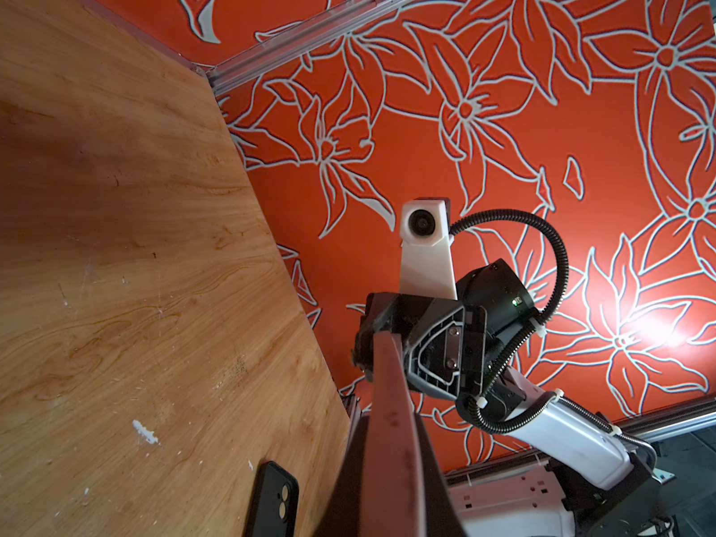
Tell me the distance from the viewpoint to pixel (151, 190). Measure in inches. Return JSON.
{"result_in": 14.3}
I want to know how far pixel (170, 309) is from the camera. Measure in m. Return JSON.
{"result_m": 0.338}
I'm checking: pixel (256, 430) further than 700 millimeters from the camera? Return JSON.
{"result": false}
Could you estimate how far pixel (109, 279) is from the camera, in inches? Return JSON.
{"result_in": 11.3}
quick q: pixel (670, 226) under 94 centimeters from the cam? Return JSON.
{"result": true}
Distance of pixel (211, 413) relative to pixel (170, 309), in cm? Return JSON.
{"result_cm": 11.2}
